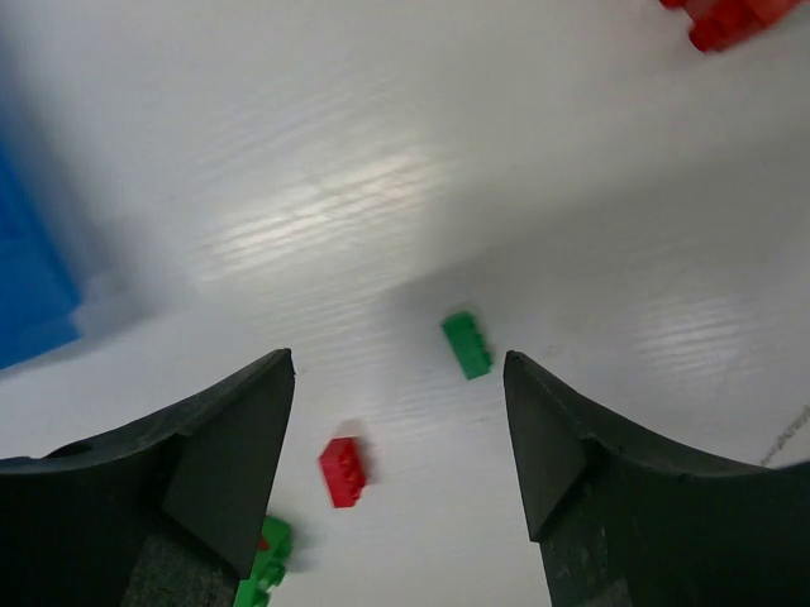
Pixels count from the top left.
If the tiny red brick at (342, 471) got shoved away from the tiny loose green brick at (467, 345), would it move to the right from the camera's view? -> no
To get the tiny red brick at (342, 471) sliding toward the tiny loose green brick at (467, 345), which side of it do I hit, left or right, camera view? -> left
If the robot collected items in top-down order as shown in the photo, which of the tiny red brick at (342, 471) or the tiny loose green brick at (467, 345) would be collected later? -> the tiny red brick
